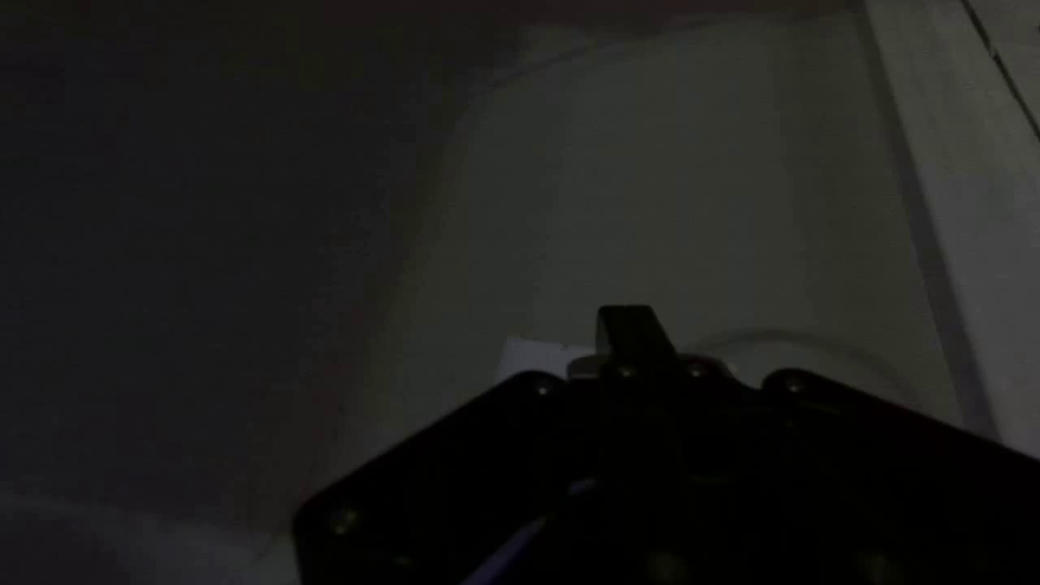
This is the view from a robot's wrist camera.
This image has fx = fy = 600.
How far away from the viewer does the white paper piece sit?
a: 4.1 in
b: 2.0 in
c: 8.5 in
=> c
